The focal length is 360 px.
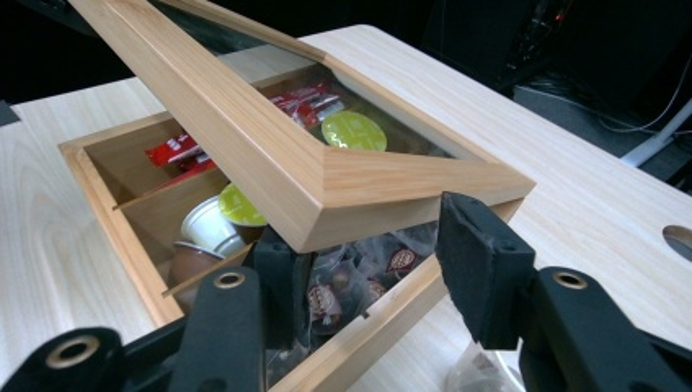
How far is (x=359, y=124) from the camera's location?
28.9 centimetres

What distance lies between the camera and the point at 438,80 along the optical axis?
51.6 centimetres

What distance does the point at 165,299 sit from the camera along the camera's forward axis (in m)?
0.170

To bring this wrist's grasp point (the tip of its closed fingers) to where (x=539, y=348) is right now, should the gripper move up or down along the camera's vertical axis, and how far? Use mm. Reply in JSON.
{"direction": "down", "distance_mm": 21}

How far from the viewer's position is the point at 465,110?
467mm

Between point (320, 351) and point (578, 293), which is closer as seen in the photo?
point (578, 293)

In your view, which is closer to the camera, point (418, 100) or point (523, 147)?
point (523, 147)

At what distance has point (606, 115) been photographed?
1.819m

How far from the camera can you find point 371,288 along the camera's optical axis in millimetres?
216

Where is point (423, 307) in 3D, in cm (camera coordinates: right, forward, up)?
(5.1, 23.2, -7.4)

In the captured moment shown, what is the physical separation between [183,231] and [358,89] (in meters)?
0.192

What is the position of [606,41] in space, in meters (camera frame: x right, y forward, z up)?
(1.198, 1.616, 0.707)

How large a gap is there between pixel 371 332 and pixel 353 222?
0.104 m

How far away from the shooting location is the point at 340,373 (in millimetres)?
177

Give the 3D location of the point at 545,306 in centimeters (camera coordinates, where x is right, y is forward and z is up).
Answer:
(3.5, 6.2, -1.9)

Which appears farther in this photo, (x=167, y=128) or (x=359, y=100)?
(x=359, y=100)

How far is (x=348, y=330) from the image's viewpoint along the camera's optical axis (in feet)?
0.555

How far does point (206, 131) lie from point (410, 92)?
0.428m

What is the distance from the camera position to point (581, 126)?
1.738 meters

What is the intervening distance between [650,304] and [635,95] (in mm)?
1649

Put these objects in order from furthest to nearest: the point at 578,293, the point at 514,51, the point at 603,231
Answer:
the point at 514,51
the point at 603,231
the point at 578,293

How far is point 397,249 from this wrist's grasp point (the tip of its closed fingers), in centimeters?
12.2

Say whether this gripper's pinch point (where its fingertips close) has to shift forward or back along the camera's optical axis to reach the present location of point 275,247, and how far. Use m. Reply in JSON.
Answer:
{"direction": "back", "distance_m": 0.037}

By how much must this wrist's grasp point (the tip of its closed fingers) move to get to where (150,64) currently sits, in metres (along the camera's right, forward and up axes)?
(-0.073, 0.004, 0.050)

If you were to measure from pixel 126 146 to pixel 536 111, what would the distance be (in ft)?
6.337

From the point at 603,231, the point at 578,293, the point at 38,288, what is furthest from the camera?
the point at 603,231

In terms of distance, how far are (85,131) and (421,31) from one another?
1.762 meters
